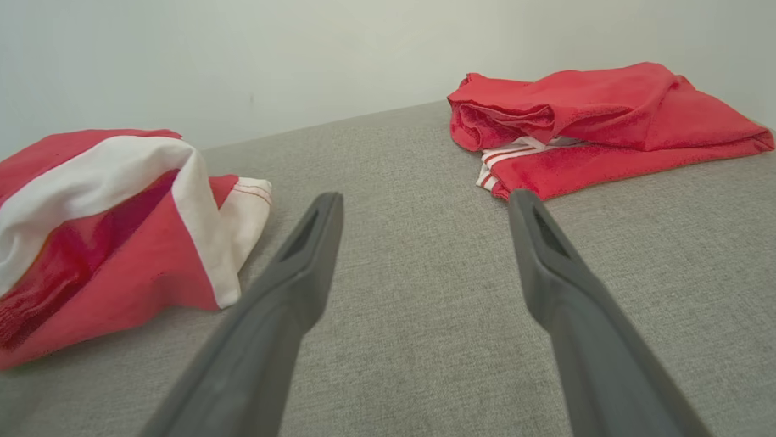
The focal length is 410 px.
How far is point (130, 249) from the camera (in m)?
0.197
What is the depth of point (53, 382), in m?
0.199
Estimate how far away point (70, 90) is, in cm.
52.2
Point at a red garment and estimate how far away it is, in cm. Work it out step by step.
Pixel: (649, 127)
Endpoints: (454, 140), (750, 121)
Size in pixels = √((750 − 454)² + (140 − 121)²) = 297 px
Real size ≈ 21.6 cm
Distance from the camera = focal length × real size ÷ size in pixels = 410 × 21.6 ÷ 297 = 29.8 cm
